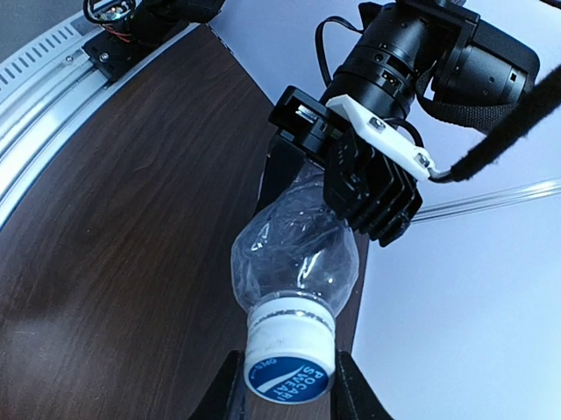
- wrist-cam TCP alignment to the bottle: Right 0.2 cm and up 2.5 cm
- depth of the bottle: 11.3 cm
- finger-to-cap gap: 1.9 cm
